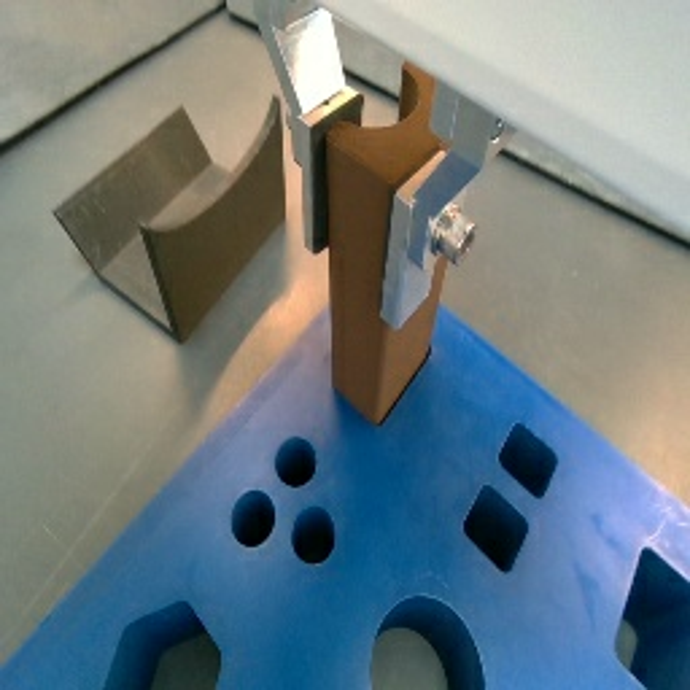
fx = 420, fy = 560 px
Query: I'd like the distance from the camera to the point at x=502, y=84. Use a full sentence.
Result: The camera's distance to the point at x=502, y=84 comes out to 6.8 cm.
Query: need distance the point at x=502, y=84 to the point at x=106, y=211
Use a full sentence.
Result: The real-world distance between the point at x=502, y=84 and the point at x=106, y=211 is approximately 30.0 cm.
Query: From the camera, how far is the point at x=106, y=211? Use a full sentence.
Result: From the lens, the point at x=106, y=211 is about 29.7 cm away.
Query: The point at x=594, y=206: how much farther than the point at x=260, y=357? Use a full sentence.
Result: The point at x=594, y=206 sits deeper in the scene than the point at x=260, y=357, by 9.1 cm.
